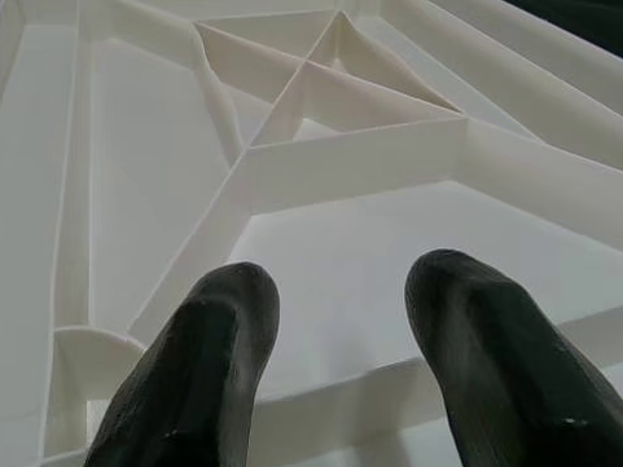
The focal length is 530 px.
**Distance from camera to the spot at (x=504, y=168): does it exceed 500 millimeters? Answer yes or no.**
No.

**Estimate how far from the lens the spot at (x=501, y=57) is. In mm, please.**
299

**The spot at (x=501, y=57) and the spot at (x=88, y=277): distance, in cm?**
24.9

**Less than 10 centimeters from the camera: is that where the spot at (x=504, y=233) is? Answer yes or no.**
No.

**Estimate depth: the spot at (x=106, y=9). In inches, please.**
14.2

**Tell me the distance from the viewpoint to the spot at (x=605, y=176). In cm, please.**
20.6

